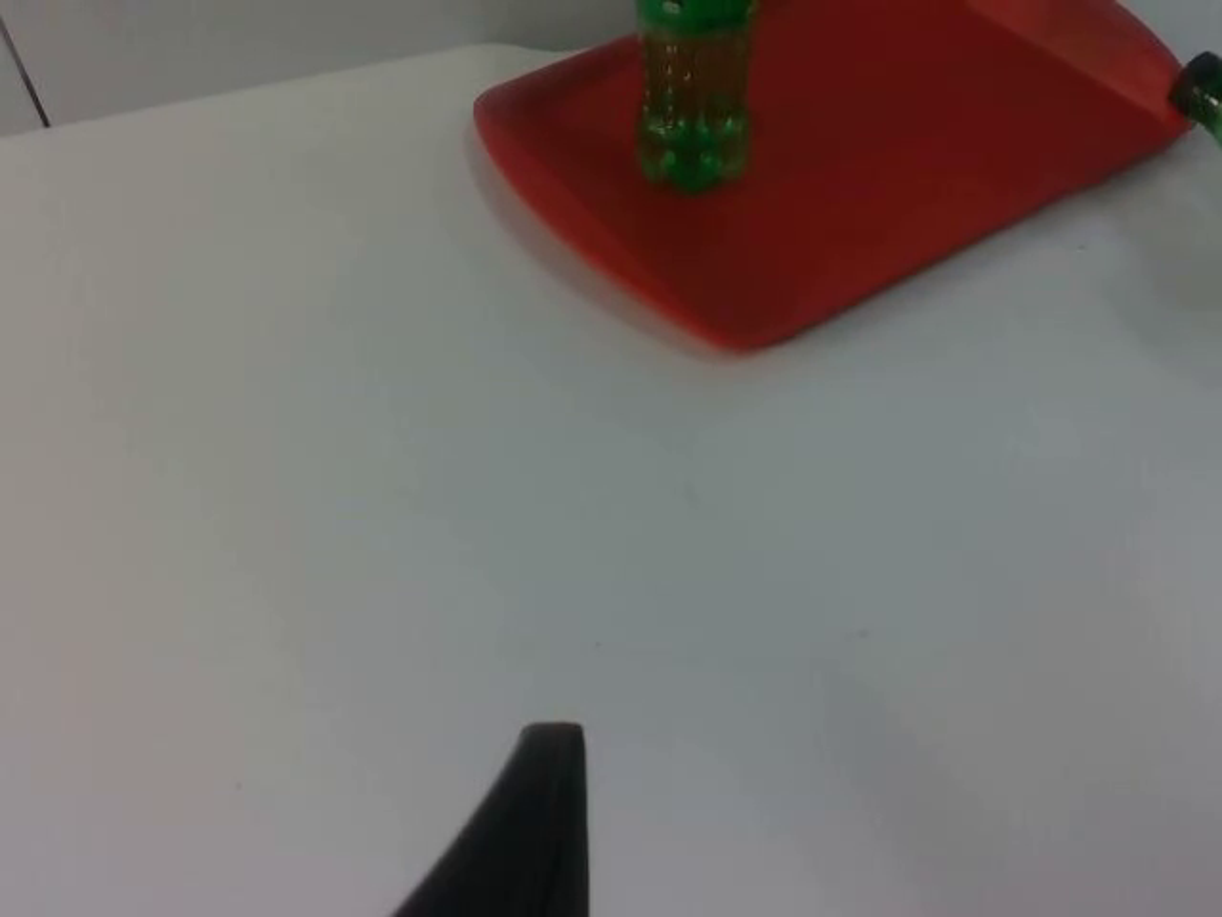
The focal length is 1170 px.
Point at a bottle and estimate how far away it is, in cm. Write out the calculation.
Position in the image: (694, 128)
Edge pixels: (644, 96), (745, 96)
Span in the image = 745 − 644 = 101 px
Physical span ≈ 5.2 cm
Depth = focal length × physical span ÷ span in the image = 1170 × 5.2 ÷ 101 = 60.2 cm
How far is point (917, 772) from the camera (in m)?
0.425
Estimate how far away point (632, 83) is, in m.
0.704
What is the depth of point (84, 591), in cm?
48.0
